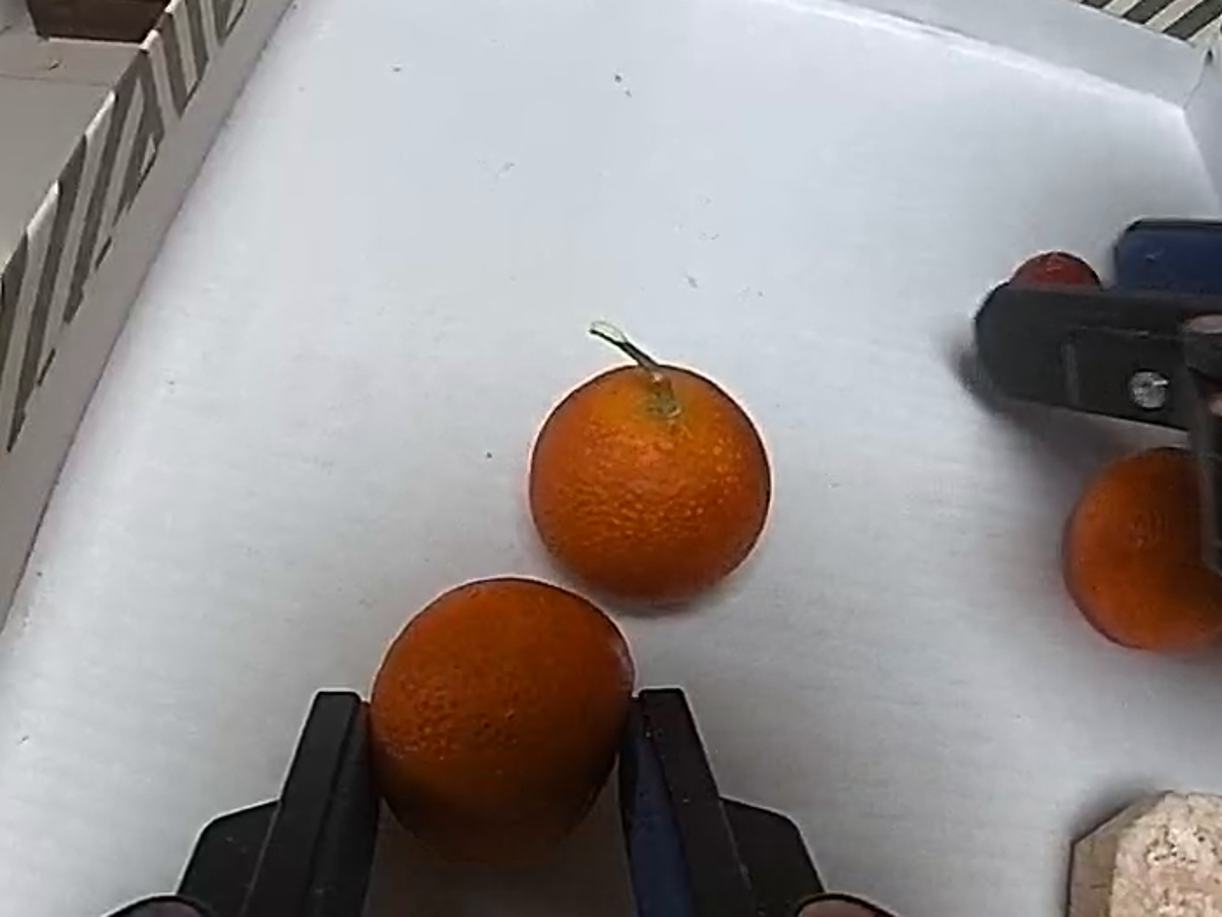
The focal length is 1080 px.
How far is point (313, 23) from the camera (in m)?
0.21
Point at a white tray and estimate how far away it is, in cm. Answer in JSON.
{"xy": [543, 100], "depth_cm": 20.3}
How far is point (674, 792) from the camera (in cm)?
9.8
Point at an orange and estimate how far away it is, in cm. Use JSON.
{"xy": [505, 690], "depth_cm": 10.9}
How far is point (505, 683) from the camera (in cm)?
10.9
